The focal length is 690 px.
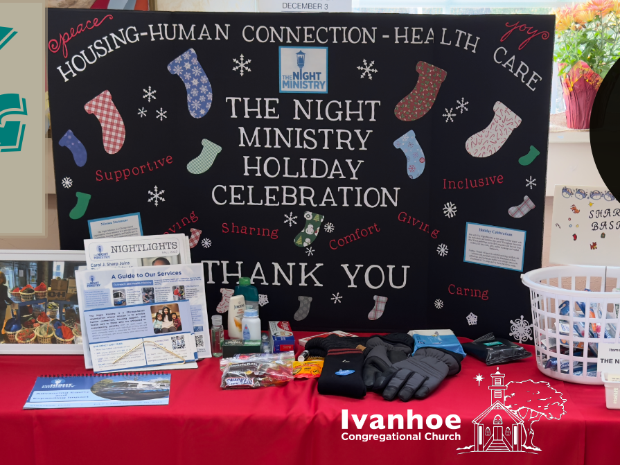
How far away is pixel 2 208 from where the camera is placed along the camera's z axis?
2.17m

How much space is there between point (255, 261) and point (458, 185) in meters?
0.68

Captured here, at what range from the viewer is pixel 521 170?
2.13 meters

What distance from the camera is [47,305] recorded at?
2.06 metres

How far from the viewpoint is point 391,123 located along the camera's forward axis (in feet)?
7.02

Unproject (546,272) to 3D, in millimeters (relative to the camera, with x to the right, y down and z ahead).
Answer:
(698, 119, 2081)

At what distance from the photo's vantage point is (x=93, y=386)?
1809 millimetres

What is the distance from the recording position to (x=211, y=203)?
2175 mm

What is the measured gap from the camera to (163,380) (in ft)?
6.08

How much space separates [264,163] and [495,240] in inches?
29.9

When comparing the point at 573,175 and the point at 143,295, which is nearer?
the point at 143,295

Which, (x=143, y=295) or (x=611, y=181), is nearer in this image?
(x=143, y=295)

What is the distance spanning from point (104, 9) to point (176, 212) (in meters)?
0.68

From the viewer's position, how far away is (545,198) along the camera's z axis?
2.30 meters

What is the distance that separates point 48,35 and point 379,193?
1.14 m

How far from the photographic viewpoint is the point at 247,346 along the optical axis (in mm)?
2019

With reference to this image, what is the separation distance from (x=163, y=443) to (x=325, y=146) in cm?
101

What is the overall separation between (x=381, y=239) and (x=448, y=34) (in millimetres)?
657

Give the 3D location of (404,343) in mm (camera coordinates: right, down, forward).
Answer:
(279, 332, 2077)

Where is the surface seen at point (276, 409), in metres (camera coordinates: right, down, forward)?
(-0.09, 0.44, 1.68)
